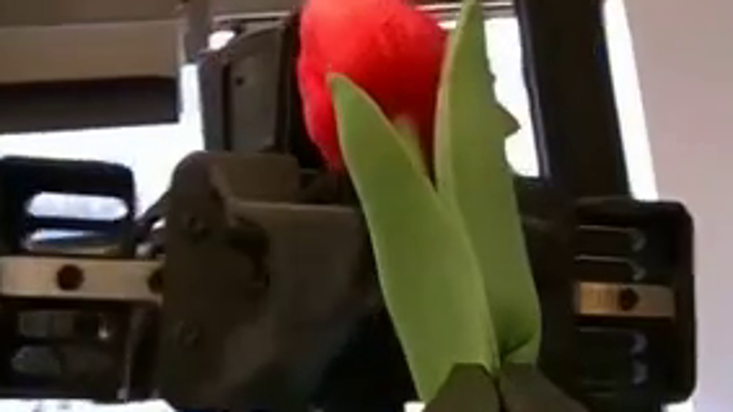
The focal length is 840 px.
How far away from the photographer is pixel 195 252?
0.186m

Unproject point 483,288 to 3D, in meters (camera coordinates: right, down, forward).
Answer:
(0.016, 0.011, 0.113)

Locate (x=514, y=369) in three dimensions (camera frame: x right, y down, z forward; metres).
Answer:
(0.018, 0.020, 0.101)

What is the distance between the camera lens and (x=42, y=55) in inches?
103.87

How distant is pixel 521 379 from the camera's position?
0.314 ft

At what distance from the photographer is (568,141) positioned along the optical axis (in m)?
0.418

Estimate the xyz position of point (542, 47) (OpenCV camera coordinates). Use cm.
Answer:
(9.0, -8.0, 42.6)

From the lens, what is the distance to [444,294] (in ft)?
0.380

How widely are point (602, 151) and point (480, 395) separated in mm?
348

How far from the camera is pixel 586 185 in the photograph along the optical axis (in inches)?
16.21

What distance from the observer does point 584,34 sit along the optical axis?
0.426m

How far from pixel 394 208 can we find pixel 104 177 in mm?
118

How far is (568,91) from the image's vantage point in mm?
420

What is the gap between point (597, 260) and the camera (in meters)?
0.224
